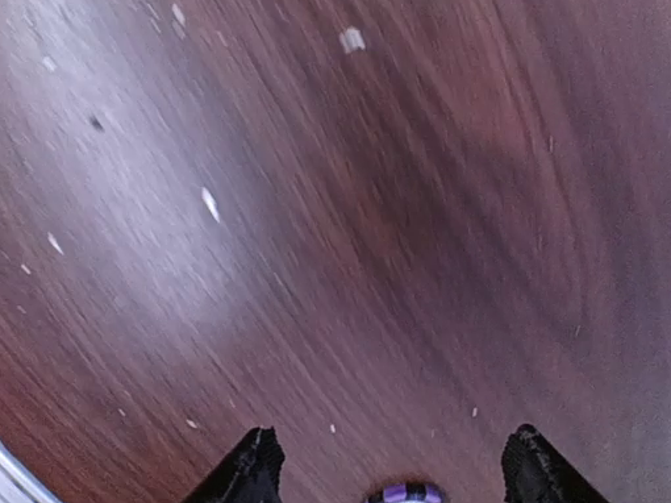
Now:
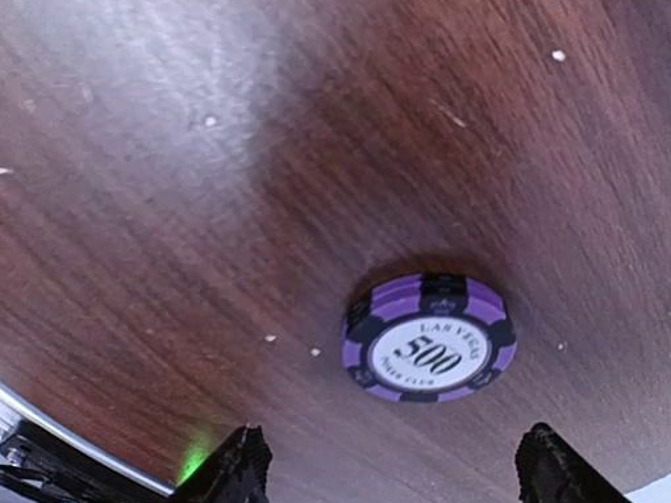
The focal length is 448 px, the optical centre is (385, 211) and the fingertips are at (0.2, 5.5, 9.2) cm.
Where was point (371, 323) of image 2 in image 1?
out of view
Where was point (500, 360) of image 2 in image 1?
out of view
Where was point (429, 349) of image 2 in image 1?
out of view
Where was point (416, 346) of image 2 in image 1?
out of view
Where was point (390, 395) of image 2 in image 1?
out of view
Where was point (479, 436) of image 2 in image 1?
out of view
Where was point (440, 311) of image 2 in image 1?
[413, 498]
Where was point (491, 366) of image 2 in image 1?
out of view
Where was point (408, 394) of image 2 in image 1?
out of view
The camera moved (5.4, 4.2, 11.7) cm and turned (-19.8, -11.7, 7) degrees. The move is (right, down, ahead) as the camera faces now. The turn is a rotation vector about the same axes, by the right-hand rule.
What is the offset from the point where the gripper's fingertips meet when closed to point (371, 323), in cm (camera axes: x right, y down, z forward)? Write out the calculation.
Same point in image 1: out of view, so can't triangulate
Depth by eye ≈ 9.1 cm
Right of the camera = (x - centre x) × depth / focal length = (371 - 385) × 9.1 / 448 = -0.3 cm
Down from the camera = (y - centre y) × depth / focal length = (323 - 211) × 9.1 / 448 = 2.3 cm
Offset = (right, down, depth) - fingertips = (-0.3, 2.3, 9.1) - (0.2, 5.5, 9.2) = (-0.5, -3.2, -0.1) cm
Between the fingers? no
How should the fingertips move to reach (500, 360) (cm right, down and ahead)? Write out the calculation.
Same point in image 1: out of view, so can't triangulate
Depth by eye ≈ 9.9 cm
Right of the camera ≈ 2.7 cm
Down from the camera ≈ 3.5 cm
Offset = (right, down, depth) - fingertips = (2.7, 3.5, 9.9) - (0.2, 5.5, 9.2) = (2.5, -2.0, 0.7) cm
Between the fingers? maybe
